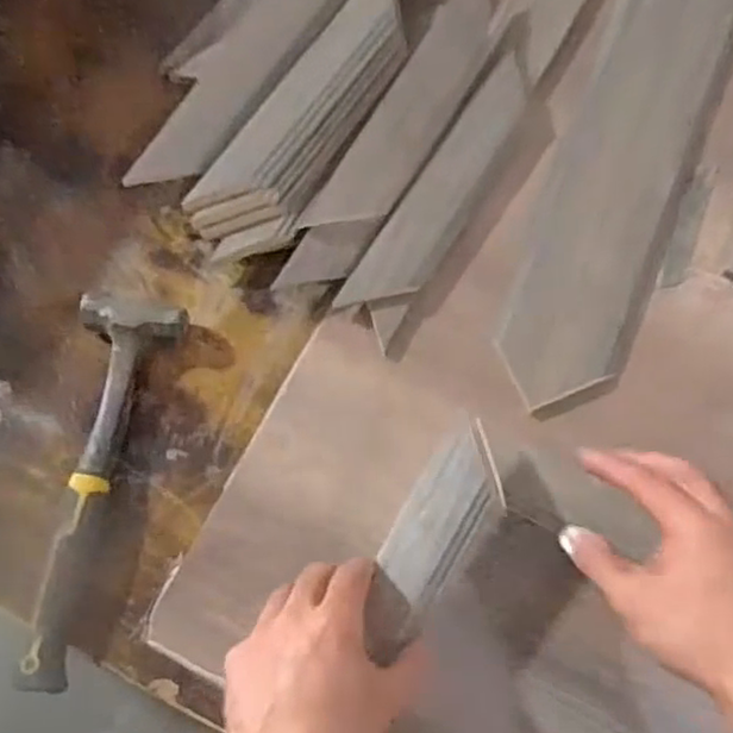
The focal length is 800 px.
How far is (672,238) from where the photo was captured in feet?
2.028

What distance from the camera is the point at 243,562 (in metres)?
0.530

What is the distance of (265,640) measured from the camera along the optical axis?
0.415m

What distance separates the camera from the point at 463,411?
56.7 centimetres

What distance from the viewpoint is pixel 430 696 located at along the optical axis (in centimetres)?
50.2

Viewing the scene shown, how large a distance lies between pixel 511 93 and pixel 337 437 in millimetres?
279

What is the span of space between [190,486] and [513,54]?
15.28 inches

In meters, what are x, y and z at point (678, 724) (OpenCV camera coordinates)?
(0.196, 0.228, 0.487)

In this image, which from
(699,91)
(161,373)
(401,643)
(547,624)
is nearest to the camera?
(401,643)

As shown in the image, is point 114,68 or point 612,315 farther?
point 114,68

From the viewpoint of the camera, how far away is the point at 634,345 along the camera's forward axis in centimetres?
57.9

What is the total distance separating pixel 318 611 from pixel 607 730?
8.55 inches

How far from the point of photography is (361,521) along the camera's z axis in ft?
1.766

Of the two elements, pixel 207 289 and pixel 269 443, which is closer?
pixel 269 443

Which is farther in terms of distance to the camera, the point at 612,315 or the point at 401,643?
the point at 612,315

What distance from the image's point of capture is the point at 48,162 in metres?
0.640

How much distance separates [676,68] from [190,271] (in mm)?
374

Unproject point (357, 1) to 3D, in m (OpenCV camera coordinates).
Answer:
(-0.010, -0.244, 0.626)

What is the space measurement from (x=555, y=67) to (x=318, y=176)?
190 mm

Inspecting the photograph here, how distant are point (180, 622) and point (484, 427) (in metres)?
0.246

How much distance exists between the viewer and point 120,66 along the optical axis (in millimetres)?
664

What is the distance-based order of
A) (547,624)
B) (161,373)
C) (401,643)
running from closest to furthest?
1. (401,643)
2. (547,624)
3. (161,373)

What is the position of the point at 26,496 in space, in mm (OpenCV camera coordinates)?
(-243, 95, 550)
